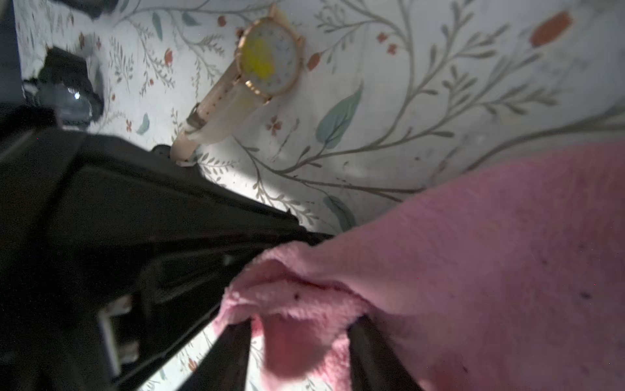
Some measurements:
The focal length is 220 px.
To get the rose-gold watch located at 273,56 straight ahead of the gripper, up or down in its camera view?
Up
how far is the rose-gold watch located at 273,56 in front of gripper along the direction its pointing
6.1 centimeters
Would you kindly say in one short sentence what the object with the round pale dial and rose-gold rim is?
It is a wristwatch.
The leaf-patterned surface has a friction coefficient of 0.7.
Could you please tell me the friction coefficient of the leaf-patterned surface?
It is 0.7.
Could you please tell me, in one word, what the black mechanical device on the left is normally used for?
Gripping
left/right distance from the fingertips to the rose-gold watch located at 273,56
Left by 1.5 centimeters
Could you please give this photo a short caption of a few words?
Pink fuzzy material on floral fabric
